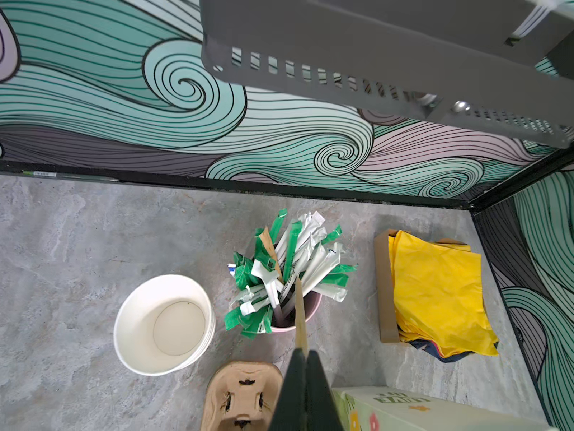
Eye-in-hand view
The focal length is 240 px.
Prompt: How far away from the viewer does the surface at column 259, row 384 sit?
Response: 35.4 cm

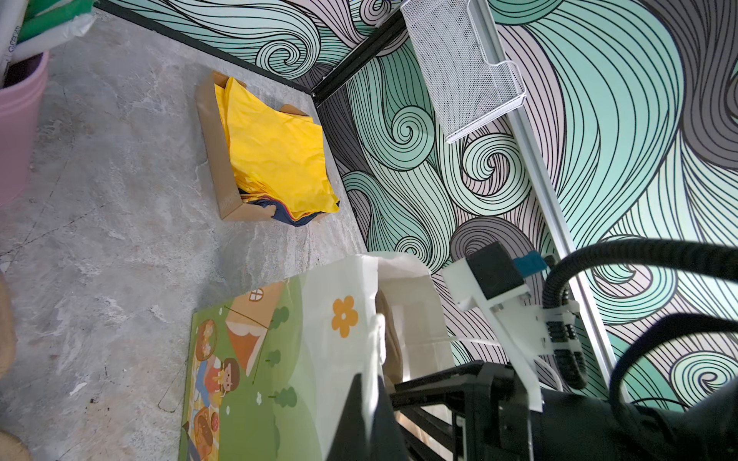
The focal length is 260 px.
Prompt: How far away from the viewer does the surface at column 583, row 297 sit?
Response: 51.5 cm

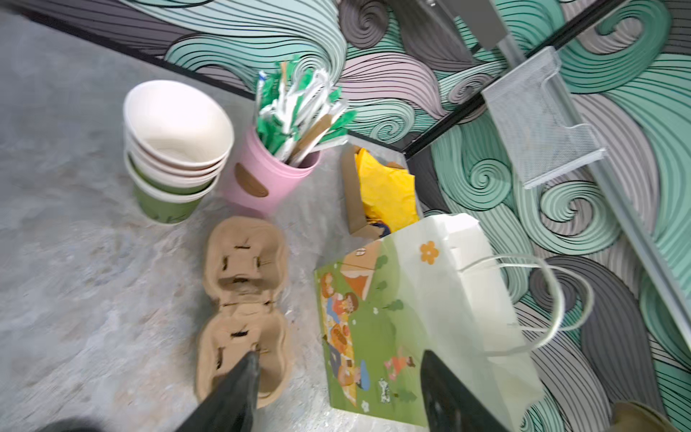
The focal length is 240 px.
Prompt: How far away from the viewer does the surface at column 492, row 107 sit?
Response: 64.3 cm

